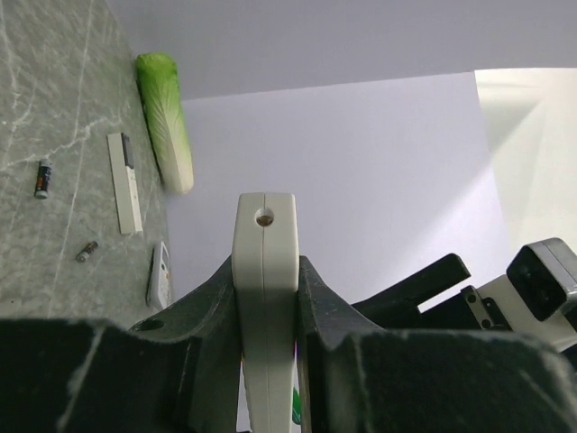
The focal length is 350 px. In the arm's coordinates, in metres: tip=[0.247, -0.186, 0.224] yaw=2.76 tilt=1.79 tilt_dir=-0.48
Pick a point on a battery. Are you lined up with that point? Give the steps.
Battery: at (45, 167)
Going straight down, the gripper lands: left of the picture
Offset right in the picture ≈ -0.211 m, after correcting for the viewing angle (in raw pixels, the point is right of the landing spot)
Offset up in the picture ≈ 0.124 m
Picture right, in the arm's axes = (cos(yaw), sin(yaw)) = (cos(2.76), sin(2.76)) = (-0.928, 0.372)
Picture up, in the arm's axes = (-sin(yaw), cos(yaw)) = (-0.372, -0.928)
Move = offset right * picture right + offset up * picture up = -0.211 * (-0.928, 0.372) + 0.124 * (-0.372, -0.928) = (0.150, -0.194) m
Target = tip + move = (0.247, -0.186) + (0.150, -0.194) = (0.397, -0.380) m
Length of the move = sqrt(0.150^2 + (-0.194)^2) = 0.245 m
Lined up (within 0.02 m)? 0.245 >= 0.02, so no
